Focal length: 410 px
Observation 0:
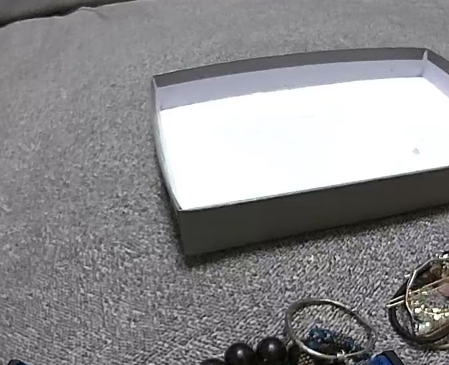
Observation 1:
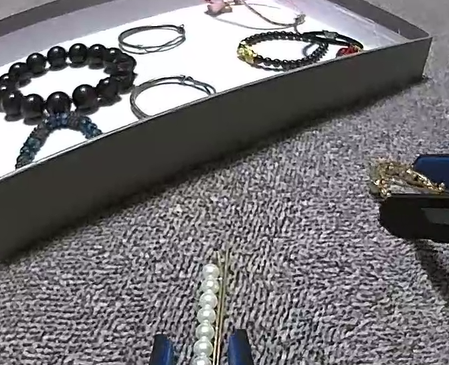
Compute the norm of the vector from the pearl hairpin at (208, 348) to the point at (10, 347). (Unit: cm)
About 6.4 cm.
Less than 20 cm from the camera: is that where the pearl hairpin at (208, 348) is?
Yes.
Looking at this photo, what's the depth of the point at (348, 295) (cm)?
About 13.5 cm.
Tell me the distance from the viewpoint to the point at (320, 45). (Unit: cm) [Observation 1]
About 29.5 cm.
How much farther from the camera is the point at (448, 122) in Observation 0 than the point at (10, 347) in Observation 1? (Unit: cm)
23.2 cm.
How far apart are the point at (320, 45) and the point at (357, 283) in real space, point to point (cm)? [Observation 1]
About 21.0 cm.
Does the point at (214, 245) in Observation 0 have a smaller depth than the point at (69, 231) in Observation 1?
No.
